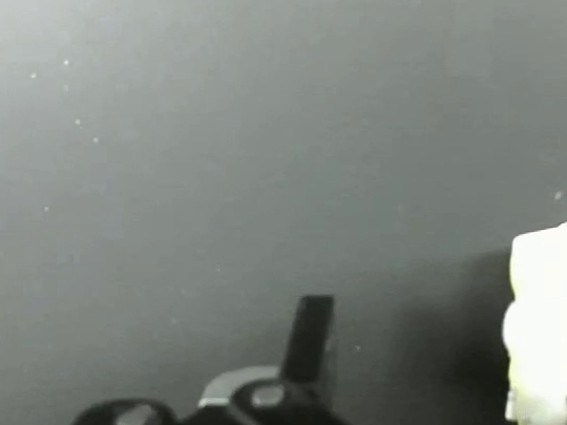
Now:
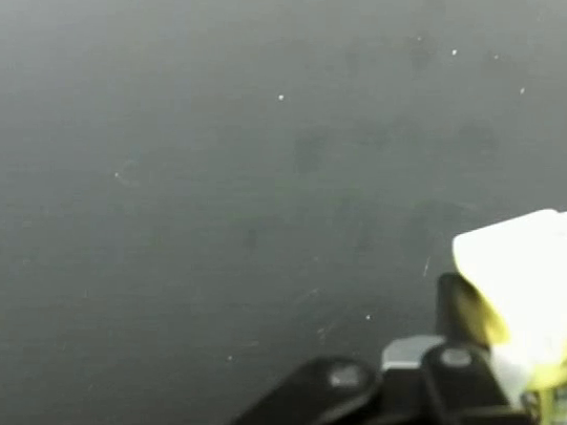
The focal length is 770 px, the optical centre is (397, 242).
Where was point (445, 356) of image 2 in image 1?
on the gripper
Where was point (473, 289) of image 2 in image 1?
moved
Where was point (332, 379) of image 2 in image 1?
on the gripper
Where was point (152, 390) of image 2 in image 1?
out of view
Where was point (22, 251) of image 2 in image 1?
out of view
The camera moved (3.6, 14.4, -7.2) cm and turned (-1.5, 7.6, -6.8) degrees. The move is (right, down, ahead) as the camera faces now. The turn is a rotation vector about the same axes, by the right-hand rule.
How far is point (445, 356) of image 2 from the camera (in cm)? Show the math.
Same point in image 1: it moves with the camera, so can't triangulate
Depth ≈ 12.9 cm
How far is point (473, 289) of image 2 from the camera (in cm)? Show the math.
Same point in image 1: it moved, so can't triangulate
Depth ≈ 16.1 cm
